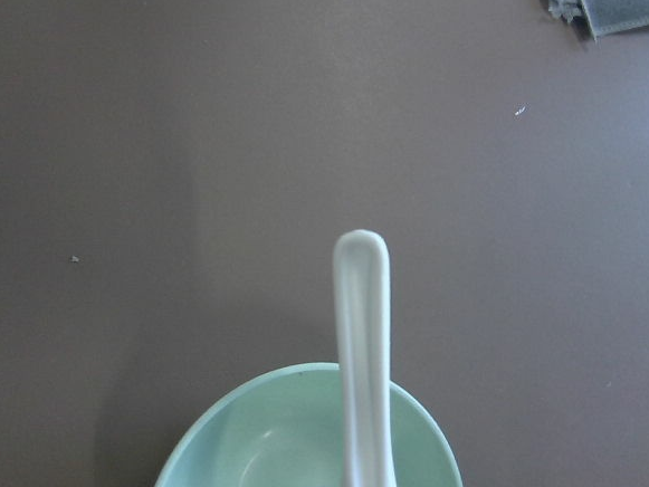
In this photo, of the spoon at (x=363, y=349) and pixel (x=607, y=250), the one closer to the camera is the spoon at (x=363, y=349).
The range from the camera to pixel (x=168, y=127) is 0.278 m.
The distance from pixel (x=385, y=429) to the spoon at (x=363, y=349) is 0.038 m.
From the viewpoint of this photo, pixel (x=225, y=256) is 0.275 m away.
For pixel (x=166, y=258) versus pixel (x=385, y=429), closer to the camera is pixel (x=385, y=429).
